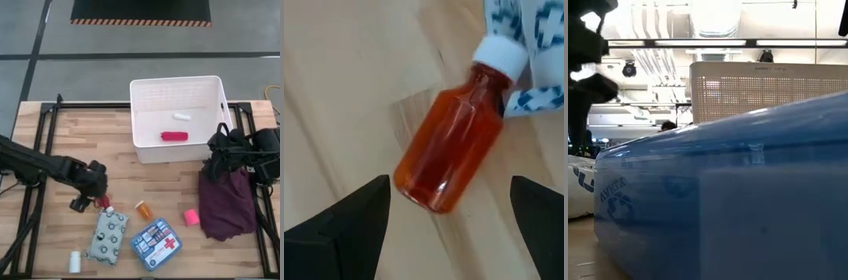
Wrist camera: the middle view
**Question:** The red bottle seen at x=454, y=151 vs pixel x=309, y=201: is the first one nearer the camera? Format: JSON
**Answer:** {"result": true}

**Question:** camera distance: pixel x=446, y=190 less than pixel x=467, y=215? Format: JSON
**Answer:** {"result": true}

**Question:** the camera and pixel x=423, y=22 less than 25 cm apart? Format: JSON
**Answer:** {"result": true}

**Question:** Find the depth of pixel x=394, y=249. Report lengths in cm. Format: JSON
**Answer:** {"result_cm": 18.4}

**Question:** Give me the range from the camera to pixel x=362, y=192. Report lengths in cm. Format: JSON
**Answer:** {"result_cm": 8.7}

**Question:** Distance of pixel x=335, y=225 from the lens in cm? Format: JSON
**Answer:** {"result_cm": 6.4}

